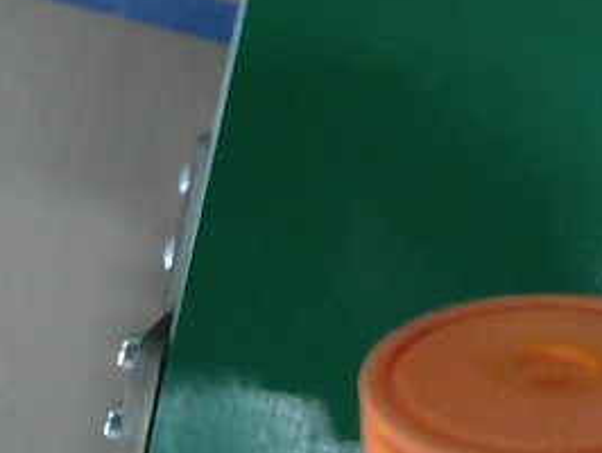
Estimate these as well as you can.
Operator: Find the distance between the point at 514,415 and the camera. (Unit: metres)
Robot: 0.122 m.
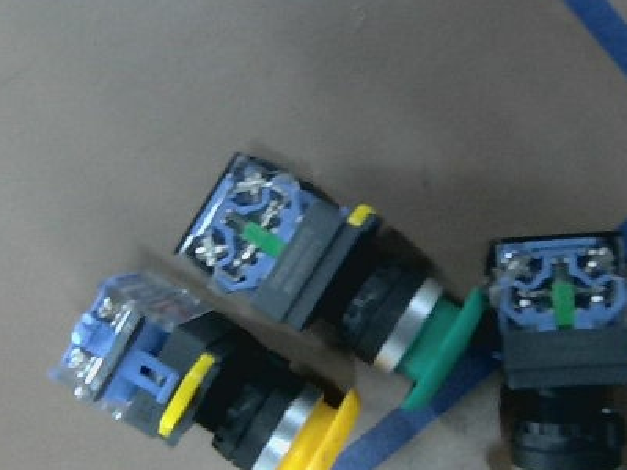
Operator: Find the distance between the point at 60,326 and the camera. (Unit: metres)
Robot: 0.234 m.
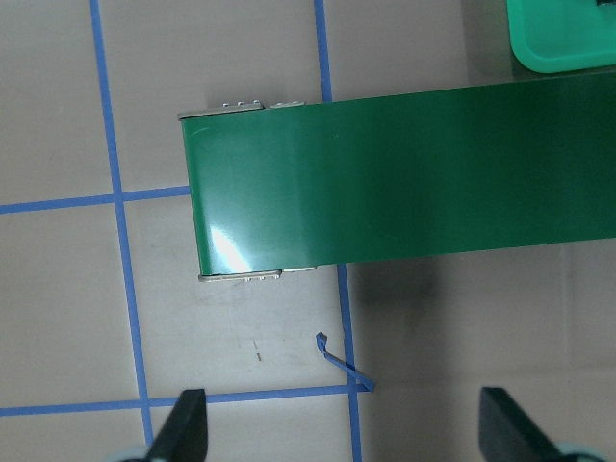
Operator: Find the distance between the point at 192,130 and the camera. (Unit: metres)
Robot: 0.414 m.
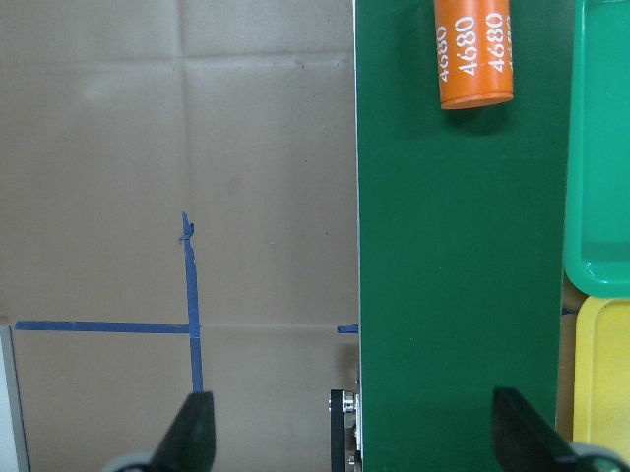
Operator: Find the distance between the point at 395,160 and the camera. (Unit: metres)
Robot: 0.327 m.
